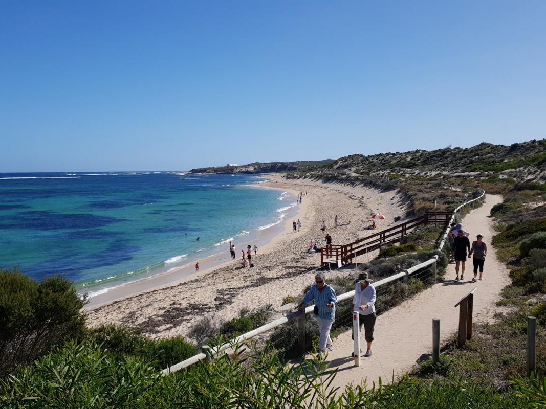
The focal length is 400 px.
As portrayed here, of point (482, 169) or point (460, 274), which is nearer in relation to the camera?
point (460, 274)

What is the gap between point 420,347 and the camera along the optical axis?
720 centimetres

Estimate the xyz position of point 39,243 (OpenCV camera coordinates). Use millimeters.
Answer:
(-20351, 3373, 34725)

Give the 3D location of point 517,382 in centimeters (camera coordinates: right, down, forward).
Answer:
(180, 132, 294)

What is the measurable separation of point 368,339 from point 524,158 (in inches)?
2524

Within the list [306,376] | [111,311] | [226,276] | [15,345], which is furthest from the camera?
[226,276]

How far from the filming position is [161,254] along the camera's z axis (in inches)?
1208

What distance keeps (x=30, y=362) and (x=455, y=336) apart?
24.6 feet

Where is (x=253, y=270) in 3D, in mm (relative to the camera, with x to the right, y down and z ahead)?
(-1111, 3792, 22767)

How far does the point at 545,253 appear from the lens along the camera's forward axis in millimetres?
11656

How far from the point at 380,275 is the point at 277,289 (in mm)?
5930

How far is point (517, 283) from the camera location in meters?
10.5

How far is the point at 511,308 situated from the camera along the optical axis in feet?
28.7

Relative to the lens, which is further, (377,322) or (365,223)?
(365,223)

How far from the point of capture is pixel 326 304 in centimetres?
687

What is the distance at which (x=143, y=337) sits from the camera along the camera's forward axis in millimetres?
8520

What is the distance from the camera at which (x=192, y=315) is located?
50.7 ft

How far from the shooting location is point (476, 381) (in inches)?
219

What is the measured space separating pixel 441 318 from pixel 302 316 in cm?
339

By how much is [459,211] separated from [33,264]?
27.7 meters

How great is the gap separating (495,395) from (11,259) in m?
32.4

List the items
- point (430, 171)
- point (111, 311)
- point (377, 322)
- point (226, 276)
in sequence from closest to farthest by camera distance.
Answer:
point (377, 322) → point (111, 311) → point (226, 276) → point (430, 171)

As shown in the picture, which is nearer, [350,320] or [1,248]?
[350,320]
